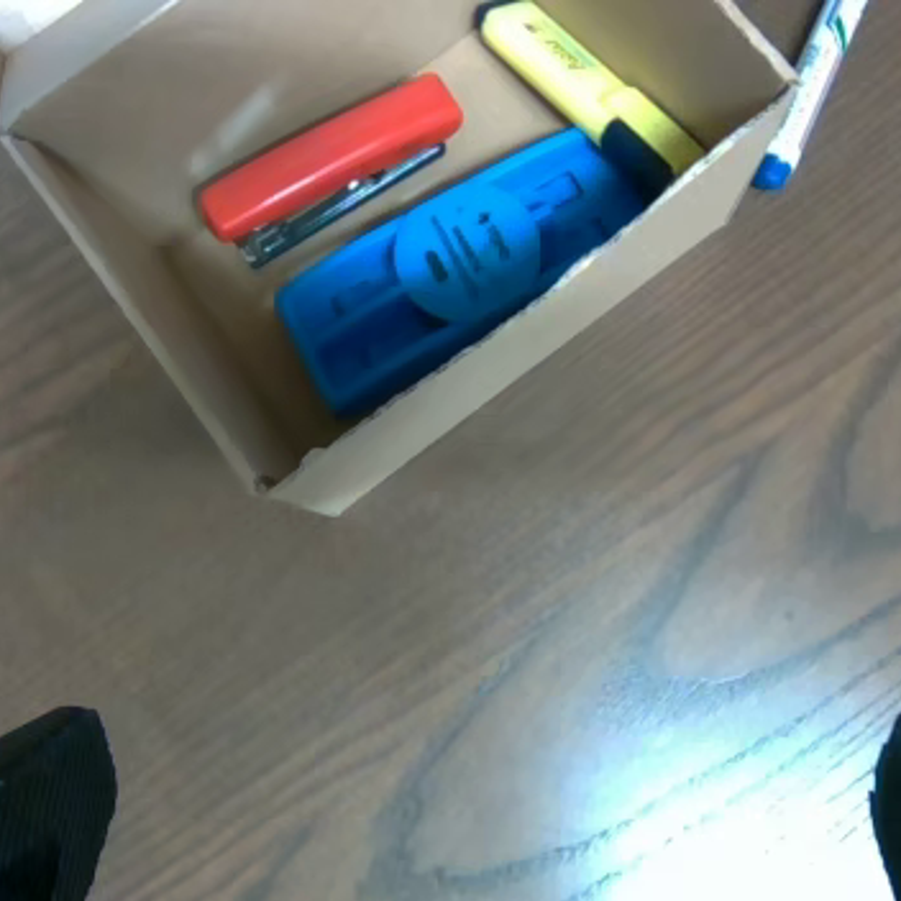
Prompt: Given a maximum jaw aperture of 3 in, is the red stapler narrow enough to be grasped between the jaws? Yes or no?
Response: Yes.

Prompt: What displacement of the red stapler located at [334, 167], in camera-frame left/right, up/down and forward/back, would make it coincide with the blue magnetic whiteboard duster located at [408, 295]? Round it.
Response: Right by 1 in, down by 2 in, back by 0 in.

